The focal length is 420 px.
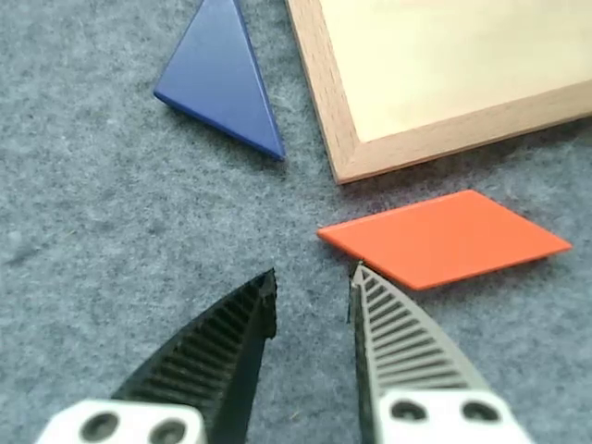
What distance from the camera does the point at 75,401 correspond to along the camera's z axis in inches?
5.26

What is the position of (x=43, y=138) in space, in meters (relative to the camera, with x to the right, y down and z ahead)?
(-0.084, -0.028, 0.140)

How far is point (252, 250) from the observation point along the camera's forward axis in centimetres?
13.5

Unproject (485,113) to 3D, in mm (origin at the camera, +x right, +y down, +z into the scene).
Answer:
(57, -33, 126)

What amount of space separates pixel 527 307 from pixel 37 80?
17.6 cm

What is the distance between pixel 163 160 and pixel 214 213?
2.4cm

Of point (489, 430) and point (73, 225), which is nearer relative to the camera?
point (489, 430)

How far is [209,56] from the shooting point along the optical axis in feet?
0.43

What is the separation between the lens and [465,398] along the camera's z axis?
74 mm

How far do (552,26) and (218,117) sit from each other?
0.11 m

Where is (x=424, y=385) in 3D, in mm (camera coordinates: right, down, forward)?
(25, 31, 80)

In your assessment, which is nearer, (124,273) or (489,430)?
(489,430)

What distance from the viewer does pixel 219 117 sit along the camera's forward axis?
0.13m

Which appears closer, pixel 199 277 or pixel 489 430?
pixel 489 430

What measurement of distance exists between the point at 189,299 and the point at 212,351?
4.4 cm

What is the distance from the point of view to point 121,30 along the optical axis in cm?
14.2

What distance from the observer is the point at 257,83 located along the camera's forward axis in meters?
0.13

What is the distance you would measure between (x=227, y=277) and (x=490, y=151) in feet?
0.31

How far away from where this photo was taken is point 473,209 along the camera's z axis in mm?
124

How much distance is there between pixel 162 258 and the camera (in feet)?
0.45

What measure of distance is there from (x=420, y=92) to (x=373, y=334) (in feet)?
0.27
